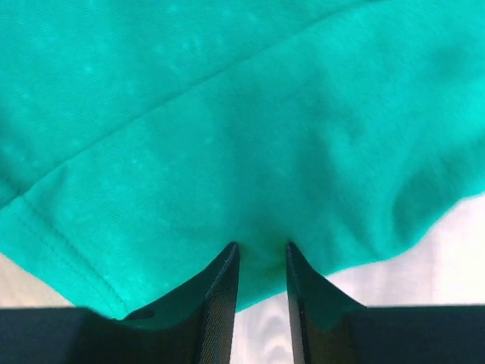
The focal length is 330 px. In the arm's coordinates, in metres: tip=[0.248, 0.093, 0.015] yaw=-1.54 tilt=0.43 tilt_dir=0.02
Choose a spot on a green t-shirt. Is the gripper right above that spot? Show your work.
Green t-shirt: pixel (172, 129)
Spot straight below the gripper: (260, 248)
Offset right in the image ≈ -0.032 m
Offset up in the image ≈ 0.054 m
Image right, in the arm's axes = (cos(yaw), sin(yaw)) = (cos(-1.54), sin(-1.54)) = (0.031, -1.000)
Image up, in the arm's axes = (-sin(yaw), cos(yaw)) = (1.000, 0.031)
Move = offset right * image right + offset up * image up = -0.032 * (0.031, -1.000) + 0.054 * (1.000, 0.031) = (0.053, 0.034) m
Goal = tip + move = (0.248, 0.093) + (0.053, 0.034) = (0.301, 0.127) m
Length of the move = sqrt(0.053^2 + 0.034^2) = 0.063 m
Lined up (within 0.02 m)? 0.063 >= 0.02, so no
